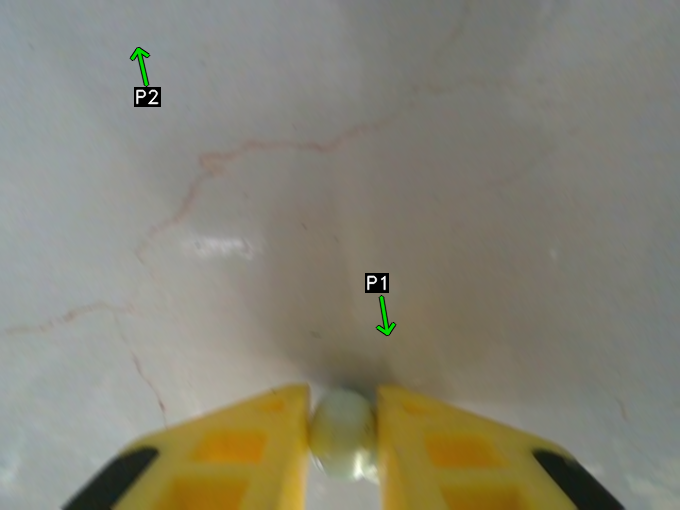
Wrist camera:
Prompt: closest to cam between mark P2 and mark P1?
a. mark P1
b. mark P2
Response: b

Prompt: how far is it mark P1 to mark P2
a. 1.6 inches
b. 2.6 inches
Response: b

